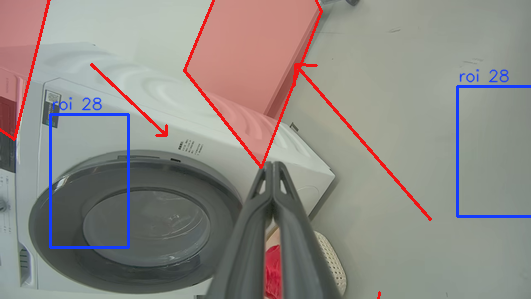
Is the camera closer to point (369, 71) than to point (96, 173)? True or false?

false

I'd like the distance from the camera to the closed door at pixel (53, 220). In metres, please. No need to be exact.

about 0.41 m

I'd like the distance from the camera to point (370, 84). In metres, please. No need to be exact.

about 0.65 m

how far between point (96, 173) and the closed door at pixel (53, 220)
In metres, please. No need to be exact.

about 0.17 m

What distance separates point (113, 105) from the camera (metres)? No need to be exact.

about 0.38 m

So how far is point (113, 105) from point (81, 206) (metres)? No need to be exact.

about 0.24 m

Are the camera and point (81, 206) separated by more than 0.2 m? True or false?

true

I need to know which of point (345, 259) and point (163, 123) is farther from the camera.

point (345, 259)

